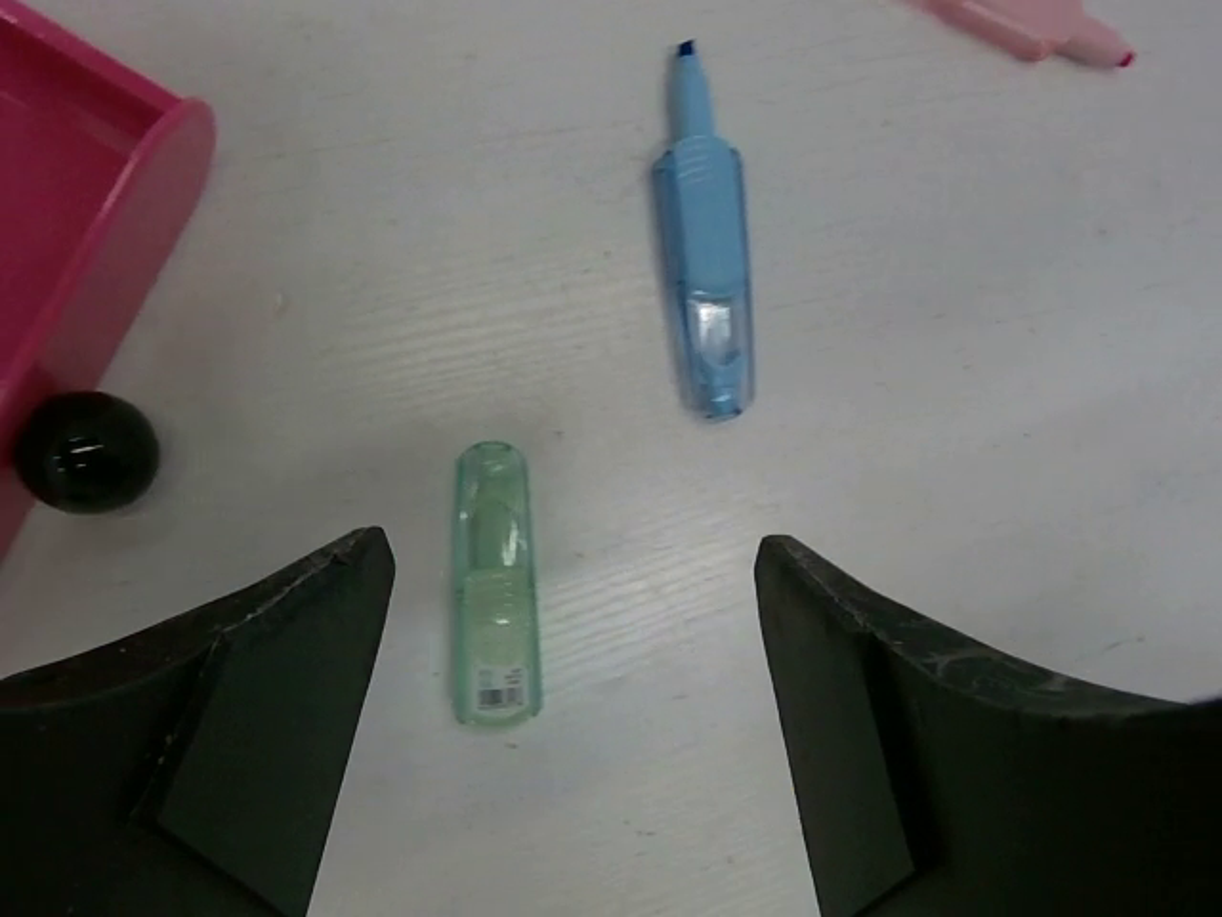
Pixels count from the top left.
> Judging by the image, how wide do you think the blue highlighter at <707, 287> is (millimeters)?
The blue highlighter at <707, 287>: about 29 millimeters.
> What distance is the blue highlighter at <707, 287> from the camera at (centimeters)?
23.1 centimeters.
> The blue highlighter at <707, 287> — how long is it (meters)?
Maybe 0.118 meters.
